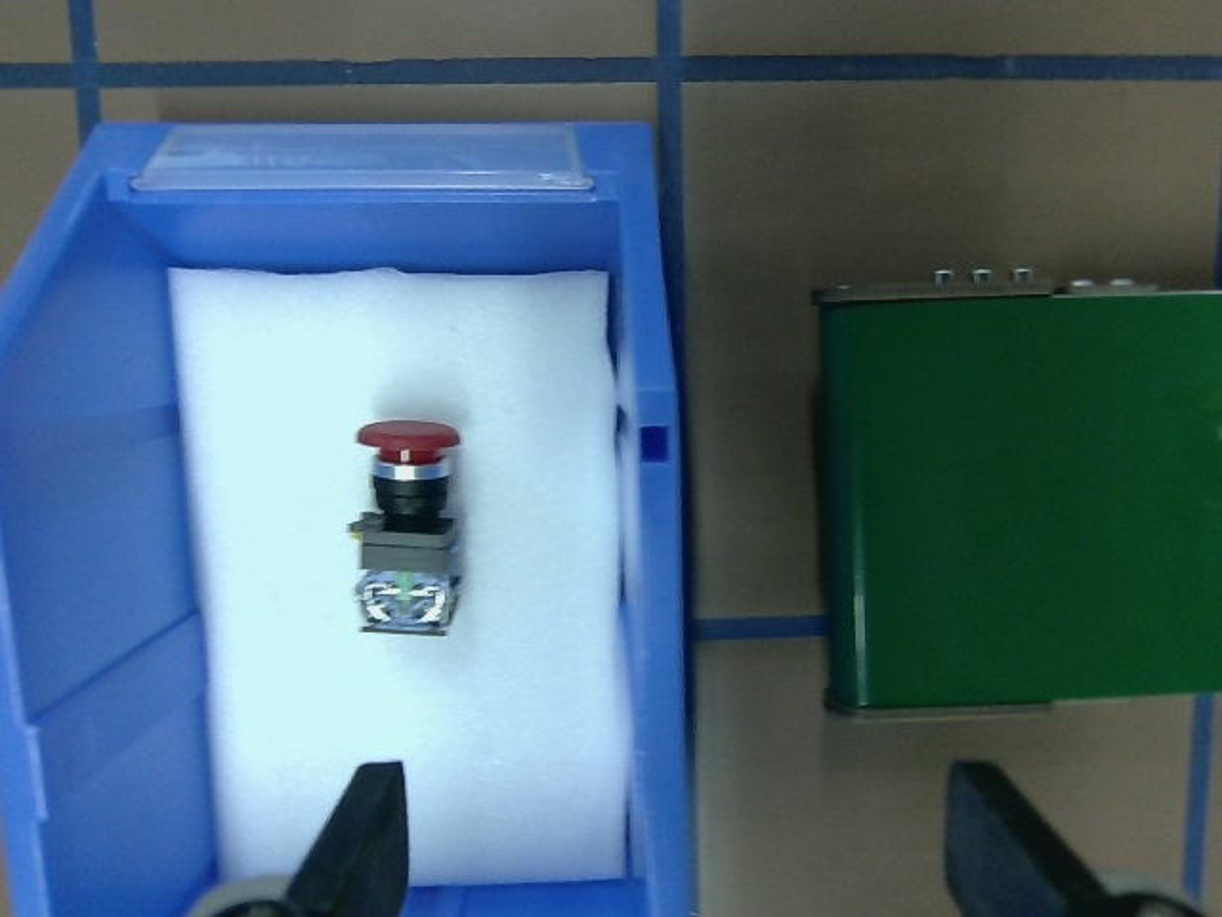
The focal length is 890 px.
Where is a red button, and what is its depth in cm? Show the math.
Position in the image: (401, 440)
Edges: (359, 442), (459, 442)
Apparent span = 459 - 359 = 100 px
Actual span ≈ 3.6 cm
Distance from the camera = focal length · actual span / apparent span = 890 · 3.6 / 100 = 32.0 cm
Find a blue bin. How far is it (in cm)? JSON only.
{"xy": [104, 660], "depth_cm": 29.9}
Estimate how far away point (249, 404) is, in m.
0.350
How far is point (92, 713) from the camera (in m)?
0.289
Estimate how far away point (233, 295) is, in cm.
34.5
